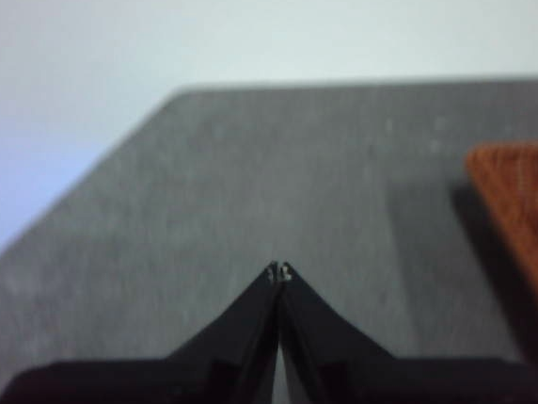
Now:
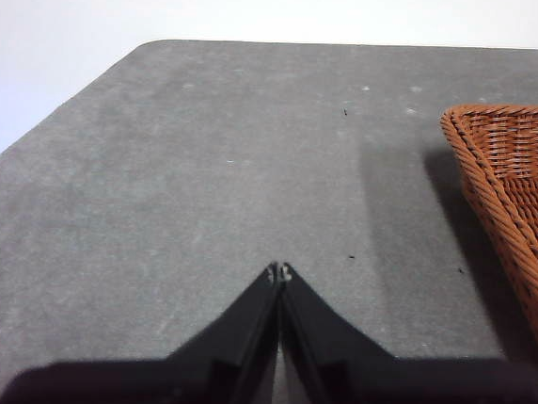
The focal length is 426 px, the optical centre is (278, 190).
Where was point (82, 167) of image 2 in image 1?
[124, 214]
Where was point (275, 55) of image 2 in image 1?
[299, 97]
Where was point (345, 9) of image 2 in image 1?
[365, 51]
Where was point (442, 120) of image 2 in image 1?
[467, 158]
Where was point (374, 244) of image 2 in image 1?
[405, 281]
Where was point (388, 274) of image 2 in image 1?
[421, 311]
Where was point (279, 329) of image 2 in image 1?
on the gripper
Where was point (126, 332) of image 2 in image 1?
hidden
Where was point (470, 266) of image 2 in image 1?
[503, 301]
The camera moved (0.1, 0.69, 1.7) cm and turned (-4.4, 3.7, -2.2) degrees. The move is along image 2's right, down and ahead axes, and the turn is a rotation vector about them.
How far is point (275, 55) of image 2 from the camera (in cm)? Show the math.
Same point in image 1: (299, 97)
Lens distortion: small
With the camera's turn undone = (299, 97) rotated by (4.4, -3.7, 2.2) degrees = (276, 63)
Parallax in y = 63 - 55 = 8 px, too small to triangulate
Depth ≈ 67.4 cm
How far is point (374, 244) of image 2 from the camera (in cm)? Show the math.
Same point in image 1: (405, 281)
Lens distortion: small
With the camera's turn undone = (405, 281) rotated by (4.4, -3.7, 2.2) degrees = (371, 250)
Parallax in y = 250 - 244 = 6 px, too small to triangulate
Depth ≈ 31.2 cm
